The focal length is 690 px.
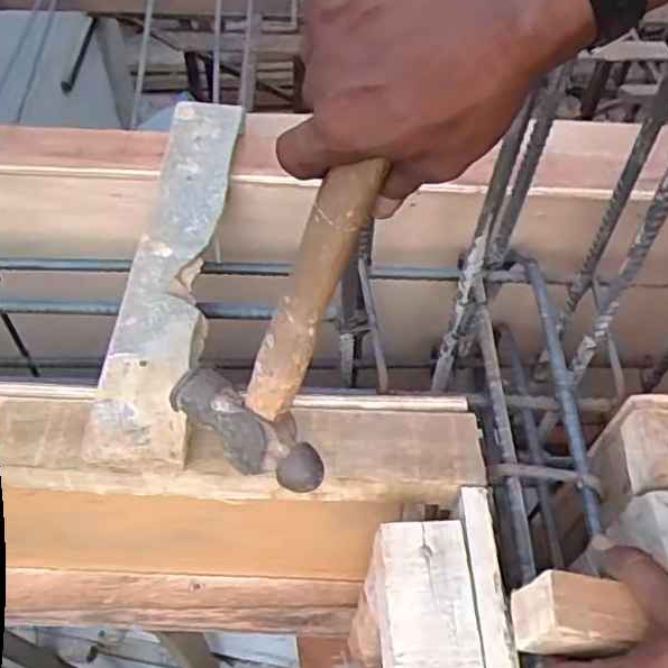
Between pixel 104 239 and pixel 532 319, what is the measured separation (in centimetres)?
45.4

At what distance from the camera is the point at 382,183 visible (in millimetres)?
337

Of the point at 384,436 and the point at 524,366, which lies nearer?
the point at 384,436

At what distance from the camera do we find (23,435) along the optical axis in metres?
0.485

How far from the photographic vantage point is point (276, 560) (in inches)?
29.52

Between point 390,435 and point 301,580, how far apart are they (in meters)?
0.370

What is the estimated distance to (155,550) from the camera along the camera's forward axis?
0.752 metres

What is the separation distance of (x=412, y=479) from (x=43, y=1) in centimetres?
160.7

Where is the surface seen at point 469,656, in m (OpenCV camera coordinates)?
(0.079, 0.188, 0.405)

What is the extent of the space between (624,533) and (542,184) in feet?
0.990

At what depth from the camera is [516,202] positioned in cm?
57.2

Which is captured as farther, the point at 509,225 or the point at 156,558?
the point at 156,558

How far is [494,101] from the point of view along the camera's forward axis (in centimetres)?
26.7

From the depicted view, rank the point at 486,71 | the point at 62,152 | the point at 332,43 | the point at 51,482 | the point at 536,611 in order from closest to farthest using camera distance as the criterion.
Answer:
the point at 486,71
the point at 332,43
the point at 536,611
the point at 51,482
the point at 62,152

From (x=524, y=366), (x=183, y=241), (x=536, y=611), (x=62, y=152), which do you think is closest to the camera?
(x=536, y=611)

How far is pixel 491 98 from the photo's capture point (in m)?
0.265

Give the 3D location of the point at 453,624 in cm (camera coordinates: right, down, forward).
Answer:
(7.1, 17.3, 41.4)

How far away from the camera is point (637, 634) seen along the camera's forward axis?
0.366m

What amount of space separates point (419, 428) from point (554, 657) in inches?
6.55

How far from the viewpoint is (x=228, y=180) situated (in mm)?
593

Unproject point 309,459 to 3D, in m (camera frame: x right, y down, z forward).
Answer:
(-0.014, 0.071, 0.393)

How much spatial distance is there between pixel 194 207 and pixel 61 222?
0.523ft

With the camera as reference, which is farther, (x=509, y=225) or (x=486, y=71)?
(x=509, y=225)
